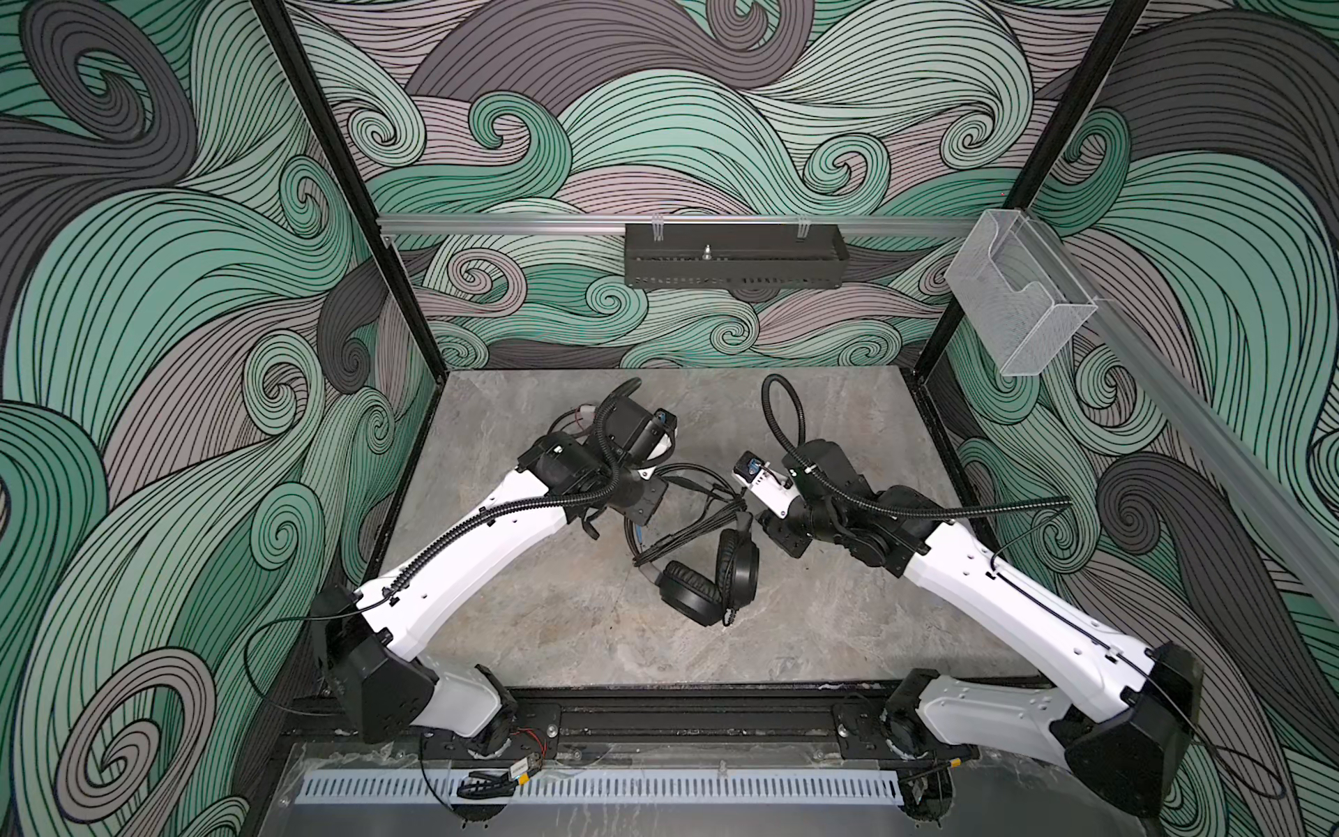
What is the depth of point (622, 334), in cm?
120.4
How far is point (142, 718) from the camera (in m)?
0.554
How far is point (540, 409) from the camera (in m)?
1.174
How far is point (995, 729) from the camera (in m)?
0.538
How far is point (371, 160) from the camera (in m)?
0.900
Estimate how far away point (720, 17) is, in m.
0.753
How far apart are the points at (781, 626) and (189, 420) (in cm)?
88.1
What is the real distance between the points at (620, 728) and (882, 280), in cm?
99.8
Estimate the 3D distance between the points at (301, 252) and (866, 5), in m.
0.942
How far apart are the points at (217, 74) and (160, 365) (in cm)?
39.4
